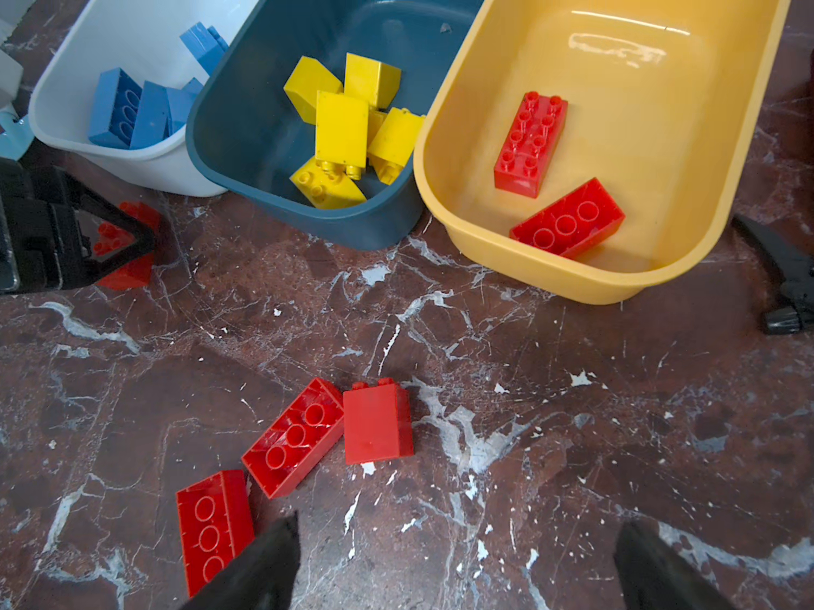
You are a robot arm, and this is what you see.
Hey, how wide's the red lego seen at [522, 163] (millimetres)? I'd put it at 33 millimetres.
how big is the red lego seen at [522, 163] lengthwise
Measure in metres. Maybe 0.067 metres.
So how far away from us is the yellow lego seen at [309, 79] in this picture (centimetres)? About 28.2 centimetres from the camera.
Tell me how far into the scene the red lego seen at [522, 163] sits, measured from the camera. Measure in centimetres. Approximately 24.8 centimetres.
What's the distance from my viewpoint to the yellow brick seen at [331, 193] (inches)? It's about 10.4 inches away.
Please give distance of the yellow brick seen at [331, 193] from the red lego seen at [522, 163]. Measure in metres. About 0.136 metres.
